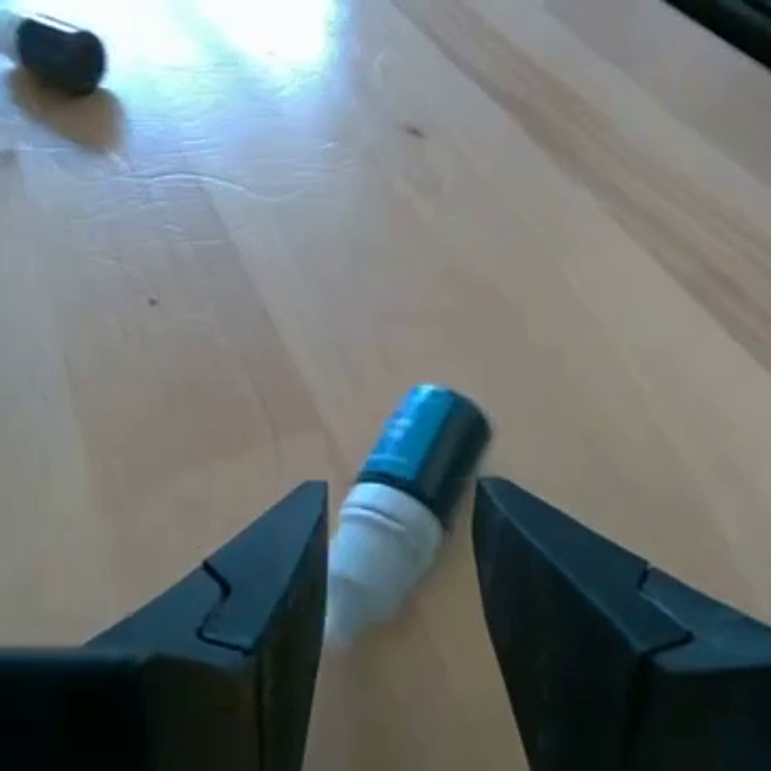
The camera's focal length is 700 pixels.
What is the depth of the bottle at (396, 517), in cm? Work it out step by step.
Physical size ≈ 1.7 cm
Edges: (349, 494), (441, 540)
Size in the image = √((441 − 349)² + (540 − 494)²) = 103 px
Distance = focal length × physical size / size in the image = 700 × 1.7 / 103 = 11.6 cm
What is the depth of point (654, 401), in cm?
14.6
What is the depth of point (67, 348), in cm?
16.3
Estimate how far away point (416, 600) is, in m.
0.12
